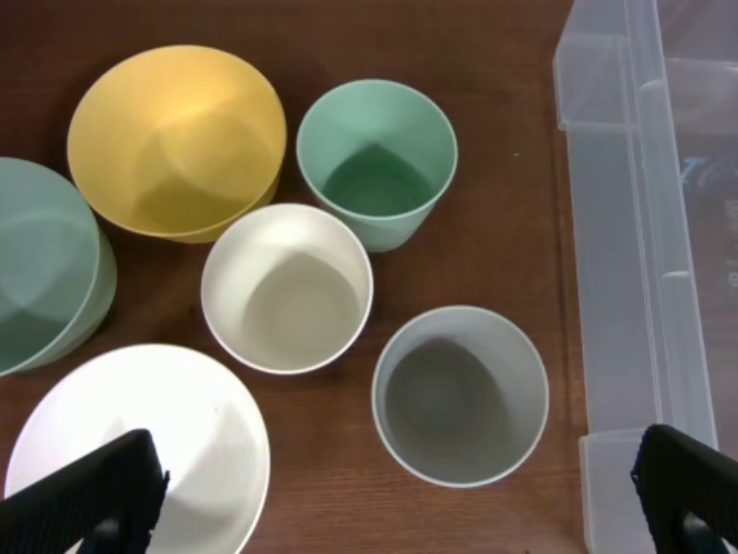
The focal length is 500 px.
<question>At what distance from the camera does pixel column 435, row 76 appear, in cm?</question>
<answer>35.4 cm</answer>
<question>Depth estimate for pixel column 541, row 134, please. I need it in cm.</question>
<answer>34.1 cm</answer>
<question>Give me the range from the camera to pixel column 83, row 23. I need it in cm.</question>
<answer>36.6 cm</answer>
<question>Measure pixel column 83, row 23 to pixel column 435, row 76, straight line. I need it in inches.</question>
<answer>9.9 in</answer>
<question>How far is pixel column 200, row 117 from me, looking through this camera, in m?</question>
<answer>0.340 m</answer>
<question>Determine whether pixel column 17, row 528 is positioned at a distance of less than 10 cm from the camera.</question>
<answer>yes</answer>
